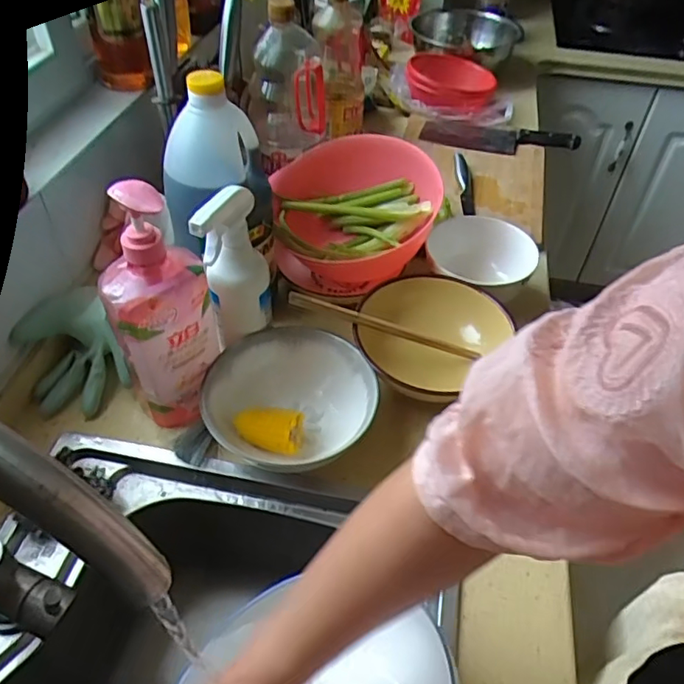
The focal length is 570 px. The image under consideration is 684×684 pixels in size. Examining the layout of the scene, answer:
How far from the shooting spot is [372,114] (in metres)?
0.971

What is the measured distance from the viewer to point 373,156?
696 mm

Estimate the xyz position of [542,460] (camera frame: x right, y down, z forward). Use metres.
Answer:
(0.094, 0.055, 0.267)

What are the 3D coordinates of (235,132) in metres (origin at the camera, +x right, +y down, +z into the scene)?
(-0.105, -0.207, 0.564)

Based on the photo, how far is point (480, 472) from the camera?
291mm

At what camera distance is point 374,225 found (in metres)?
0.734

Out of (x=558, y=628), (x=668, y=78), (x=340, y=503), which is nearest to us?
(x=558, y=628)

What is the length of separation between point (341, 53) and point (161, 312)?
0.520 m

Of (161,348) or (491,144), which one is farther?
(491,144)

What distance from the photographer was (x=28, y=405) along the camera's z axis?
0.595m

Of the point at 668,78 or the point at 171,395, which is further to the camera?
the point at 668,78

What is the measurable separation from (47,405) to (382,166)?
0.470 meters

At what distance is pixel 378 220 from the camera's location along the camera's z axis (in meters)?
0.728

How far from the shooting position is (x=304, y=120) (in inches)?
29.89

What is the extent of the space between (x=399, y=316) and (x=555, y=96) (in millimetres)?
804

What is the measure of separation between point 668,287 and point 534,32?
1014 millimetres

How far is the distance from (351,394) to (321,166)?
11.72 inches

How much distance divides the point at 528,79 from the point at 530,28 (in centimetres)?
10.6

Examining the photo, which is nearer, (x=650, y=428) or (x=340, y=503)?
(x=650, y=428)

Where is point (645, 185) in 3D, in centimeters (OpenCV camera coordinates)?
(92.1, -47.5, 173.6)

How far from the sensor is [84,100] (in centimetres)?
67.9

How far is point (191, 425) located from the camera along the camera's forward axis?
61.2 cm

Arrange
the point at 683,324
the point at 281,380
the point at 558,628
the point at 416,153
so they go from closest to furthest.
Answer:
the point at 683,324
the point at 558,628
the point at 281,380
the point at 416,153
